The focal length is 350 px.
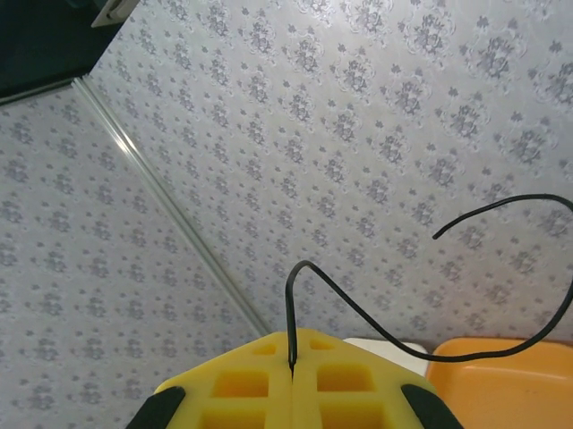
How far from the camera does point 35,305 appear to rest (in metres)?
0.685

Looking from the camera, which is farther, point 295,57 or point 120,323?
point 120,323

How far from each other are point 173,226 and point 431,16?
75.6cm

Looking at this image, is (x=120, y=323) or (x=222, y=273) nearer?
(x=120, y=323)

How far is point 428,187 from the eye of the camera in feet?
1.883

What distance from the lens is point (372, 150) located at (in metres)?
0.586

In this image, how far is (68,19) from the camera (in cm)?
287.2

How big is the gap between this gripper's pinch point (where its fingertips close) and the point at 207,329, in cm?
92.3

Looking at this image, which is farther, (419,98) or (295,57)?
(295,57)

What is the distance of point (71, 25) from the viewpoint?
287.4cm

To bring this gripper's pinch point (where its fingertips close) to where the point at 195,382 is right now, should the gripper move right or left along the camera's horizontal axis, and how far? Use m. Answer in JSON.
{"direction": "left", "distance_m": 0.018}

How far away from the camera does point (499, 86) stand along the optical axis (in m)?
0.450

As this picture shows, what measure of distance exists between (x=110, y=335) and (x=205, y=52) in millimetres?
631

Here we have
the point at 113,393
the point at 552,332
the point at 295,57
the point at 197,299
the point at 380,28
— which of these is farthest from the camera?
the point at 197,299

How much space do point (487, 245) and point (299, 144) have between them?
368mm

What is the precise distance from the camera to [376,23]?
479 millimetres

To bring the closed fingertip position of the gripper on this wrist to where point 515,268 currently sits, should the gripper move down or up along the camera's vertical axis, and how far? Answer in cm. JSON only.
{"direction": "down", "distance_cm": 5.4}

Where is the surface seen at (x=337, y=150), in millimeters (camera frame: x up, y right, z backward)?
(114, 87, -619)

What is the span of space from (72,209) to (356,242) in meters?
0.627

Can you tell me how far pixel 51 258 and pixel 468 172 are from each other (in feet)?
2.647

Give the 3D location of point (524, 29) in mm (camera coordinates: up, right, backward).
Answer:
(219, 279, -408)

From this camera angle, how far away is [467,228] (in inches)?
22.84

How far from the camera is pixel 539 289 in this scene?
576 millimetres

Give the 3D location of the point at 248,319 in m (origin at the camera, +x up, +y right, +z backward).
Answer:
(-0.314, -0.118, -1.046)

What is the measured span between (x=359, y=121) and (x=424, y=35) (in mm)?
154

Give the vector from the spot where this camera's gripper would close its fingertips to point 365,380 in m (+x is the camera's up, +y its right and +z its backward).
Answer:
(0.003, 0.014, 0.024)

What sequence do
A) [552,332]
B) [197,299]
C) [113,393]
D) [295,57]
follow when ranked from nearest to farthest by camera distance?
[295,57] < [552,332] < [113,393] < [197,299]
